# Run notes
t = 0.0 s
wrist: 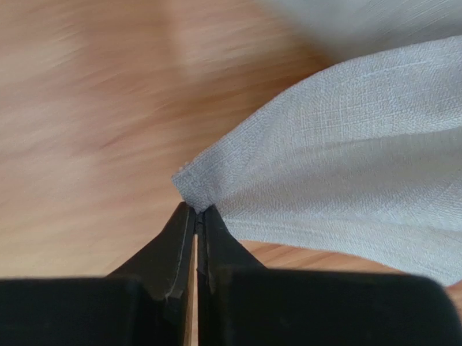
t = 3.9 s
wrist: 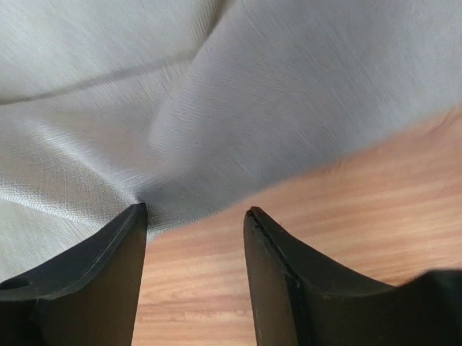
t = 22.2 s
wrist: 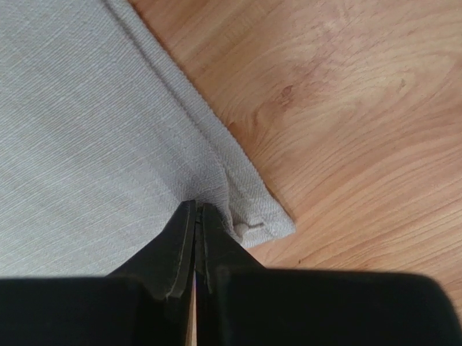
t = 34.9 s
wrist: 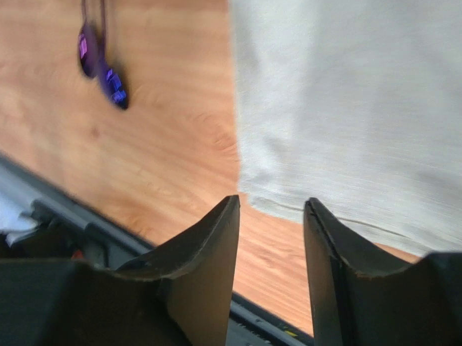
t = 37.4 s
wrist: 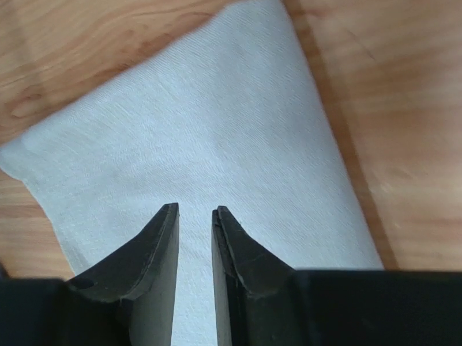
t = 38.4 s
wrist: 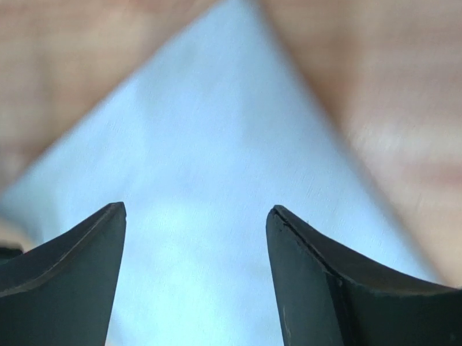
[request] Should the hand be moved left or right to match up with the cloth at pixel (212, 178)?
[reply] Right
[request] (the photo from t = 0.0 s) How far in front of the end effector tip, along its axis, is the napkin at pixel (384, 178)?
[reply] Approximately 2.5 centimeters
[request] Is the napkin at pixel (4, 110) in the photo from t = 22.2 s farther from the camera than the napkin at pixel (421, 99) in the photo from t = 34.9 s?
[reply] No
